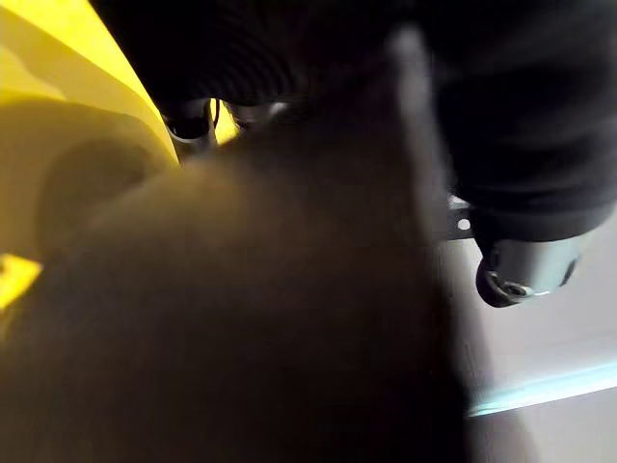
What's the spatial distance between the spot at pixel (569, 229) and the dark housing at (289, 318)? Roughly is fine.
around 7 cm
What's the spatial distance between the spot at pixel (583, 68) and the spot at pixel (372, 352)? Roughly is fine.
around 5 cm
What's the spatial distance between the spot at pixel (52, 44) and the spot at pixel (380, 348)? Roughly is fine.
around 12 cm
What's the spatial distance between the spot at pixel (553, 412) and the spot at pixel (17, 425)? Roughly is fine.
around 79 cm
Does the dark housing at (289, 318) lie beyond 7.5 cm of the camera?
nope
